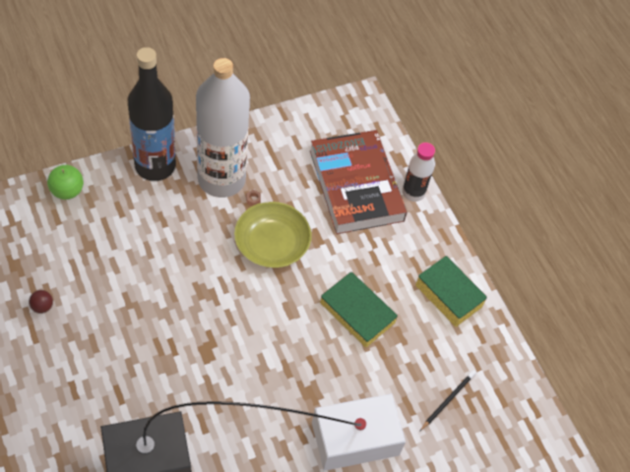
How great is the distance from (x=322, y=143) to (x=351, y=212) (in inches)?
6.27

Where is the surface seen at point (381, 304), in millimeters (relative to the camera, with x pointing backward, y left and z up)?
(-1763, -112, -116)

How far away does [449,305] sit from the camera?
5.781ft

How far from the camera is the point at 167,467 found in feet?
4.790

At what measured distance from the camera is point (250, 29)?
3356mm

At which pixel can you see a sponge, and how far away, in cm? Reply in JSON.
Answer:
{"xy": [358, 309], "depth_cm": 175.4}

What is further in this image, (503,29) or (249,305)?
(503,29)

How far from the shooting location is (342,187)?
1874 mm

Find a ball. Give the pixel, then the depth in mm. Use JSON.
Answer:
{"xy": [40, 301], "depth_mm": 1700}

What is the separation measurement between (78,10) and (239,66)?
0.559 m

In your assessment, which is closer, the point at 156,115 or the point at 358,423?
the point at 358,423

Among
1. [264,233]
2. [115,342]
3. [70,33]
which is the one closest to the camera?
[115,342]

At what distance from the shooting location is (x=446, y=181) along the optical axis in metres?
3.109

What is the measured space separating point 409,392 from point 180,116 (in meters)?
1.665

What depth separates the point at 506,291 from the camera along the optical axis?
9.608 feet

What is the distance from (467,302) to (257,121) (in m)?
0.536

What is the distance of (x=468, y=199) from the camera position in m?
3.082

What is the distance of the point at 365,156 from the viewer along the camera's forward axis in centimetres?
191.4

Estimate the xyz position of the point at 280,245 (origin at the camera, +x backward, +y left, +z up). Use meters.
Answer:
(-1.833, 0.062, -0.016)
